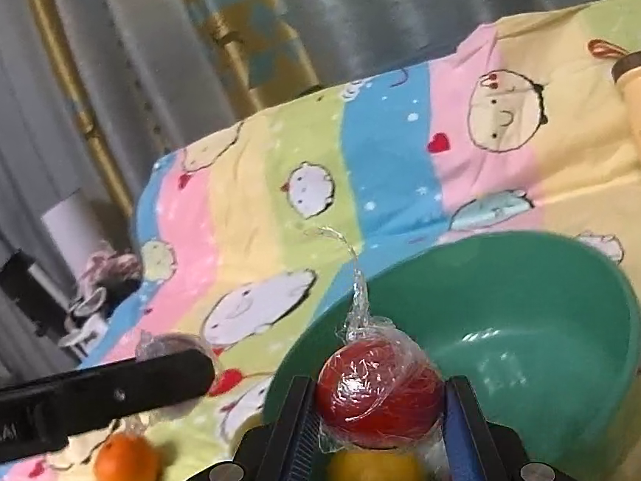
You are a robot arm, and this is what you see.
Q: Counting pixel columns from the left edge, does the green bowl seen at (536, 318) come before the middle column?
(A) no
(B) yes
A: (A)
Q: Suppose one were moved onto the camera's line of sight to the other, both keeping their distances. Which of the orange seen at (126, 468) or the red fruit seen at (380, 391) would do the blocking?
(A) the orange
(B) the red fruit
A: (B)
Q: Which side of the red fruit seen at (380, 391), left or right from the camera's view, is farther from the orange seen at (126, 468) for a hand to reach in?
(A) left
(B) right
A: (B)
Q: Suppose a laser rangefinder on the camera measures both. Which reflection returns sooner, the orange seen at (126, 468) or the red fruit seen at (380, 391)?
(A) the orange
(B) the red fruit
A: (B)
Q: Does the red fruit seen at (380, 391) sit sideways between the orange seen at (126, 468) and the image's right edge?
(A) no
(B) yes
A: (B)
